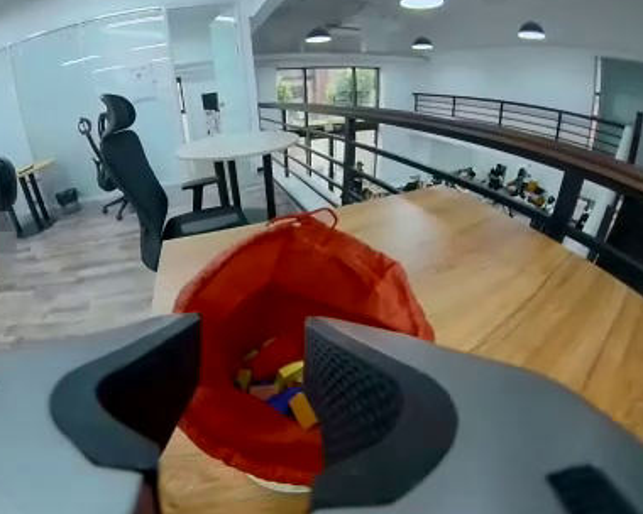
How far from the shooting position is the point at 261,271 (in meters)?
0.23

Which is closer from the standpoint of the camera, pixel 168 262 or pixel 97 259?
pixel 168 262

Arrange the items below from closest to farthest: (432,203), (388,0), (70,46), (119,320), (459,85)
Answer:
1. (432,203)
2. (119,320)
3. (70,46)
4. (388,0)
5. (459,85)

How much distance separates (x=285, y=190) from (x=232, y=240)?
2.22 metres

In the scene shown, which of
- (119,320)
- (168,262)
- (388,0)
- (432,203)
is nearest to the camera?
(168,262)

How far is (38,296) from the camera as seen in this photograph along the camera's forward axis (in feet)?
3.90

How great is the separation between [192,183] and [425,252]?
1.33 metres

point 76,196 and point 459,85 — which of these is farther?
point 459,85

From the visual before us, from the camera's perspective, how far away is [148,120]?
8.066ft

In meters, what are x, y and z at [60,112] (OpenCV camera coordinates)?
(-3.266, -1.706, 1.789)

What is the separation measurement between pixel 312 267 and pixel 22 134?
4.35m

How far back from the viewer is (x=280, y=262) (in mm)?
236

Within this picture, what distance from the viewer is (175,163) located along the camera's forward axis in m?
2.95

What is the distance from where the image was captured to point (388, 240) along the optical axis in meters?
0.68

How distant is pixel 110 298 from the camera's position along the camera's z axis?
1359mm

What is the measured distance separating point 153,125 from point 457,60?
7.59 meters

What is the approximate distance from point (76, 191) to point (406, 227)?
147.80 inches

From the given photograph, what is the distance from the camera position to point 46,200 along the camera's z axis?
222.7 cm

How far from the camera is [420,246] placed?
0.66m

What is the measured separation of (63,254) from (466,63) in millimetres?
8882

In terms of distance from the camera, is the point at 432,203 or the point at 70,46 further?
the point at 70,46

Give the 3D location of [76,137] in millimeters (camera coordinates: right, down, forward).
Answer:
(-3130, -1425, 2082)

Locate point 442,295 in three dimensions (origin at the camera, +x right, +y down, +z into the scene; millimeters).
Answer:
(241, 80, 522)
